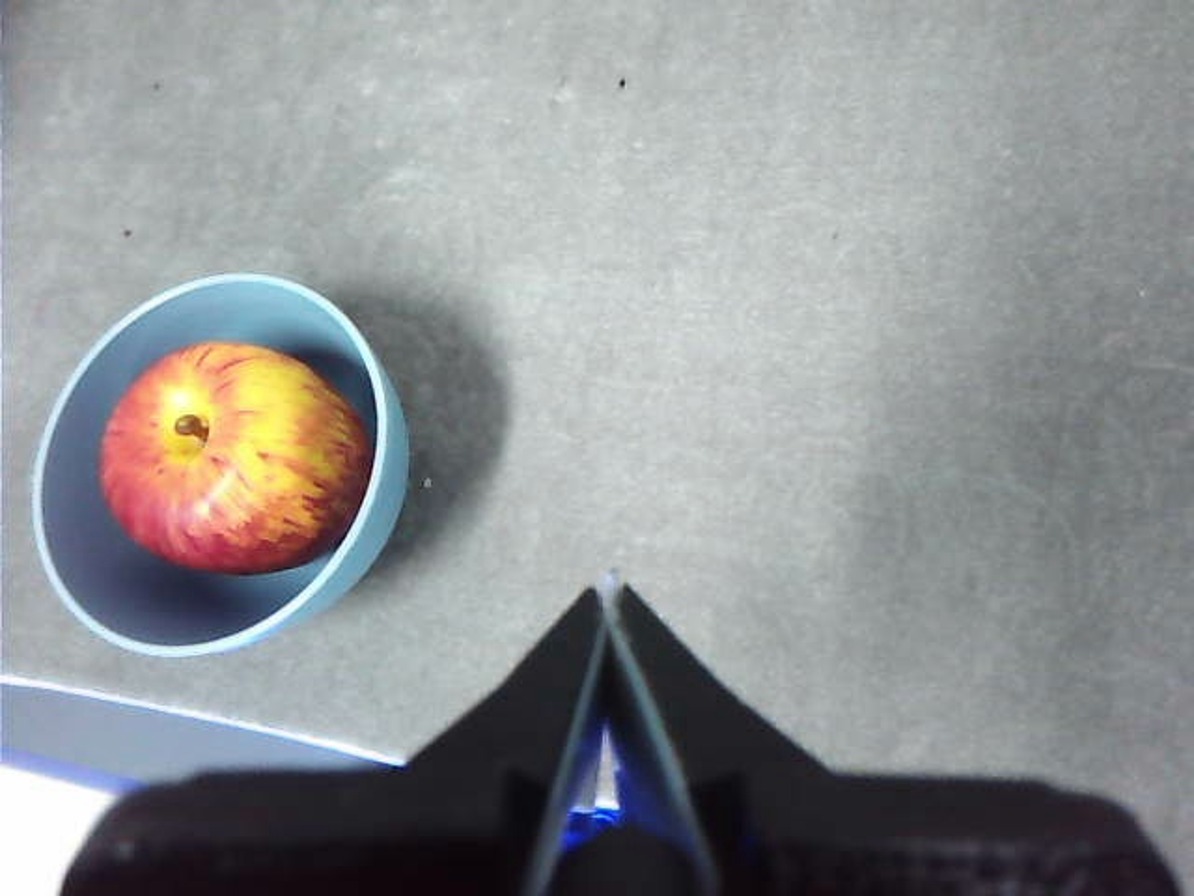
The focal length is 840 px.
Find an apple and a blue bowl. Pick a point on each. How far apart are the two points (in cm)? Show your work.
Apple: pixel (234, 456), depth ≈ 24.7 cm
Blue bowl: pixel (146, 605), depth ≈ 26.9 cm
Difference in the image plane ≈ 6.1 cm
Depth difference = 26.9 - 24.7 = 2.2 cm
Distance = sqrt(difference in the image plane^2 + depth difference^2) = sqrt(6.1^2 + 2.2^2) = 6.5 cm
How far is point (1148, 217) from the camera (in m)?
0.270
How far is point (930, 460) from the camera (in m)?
0.266
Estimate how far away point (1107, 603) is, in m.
0.246
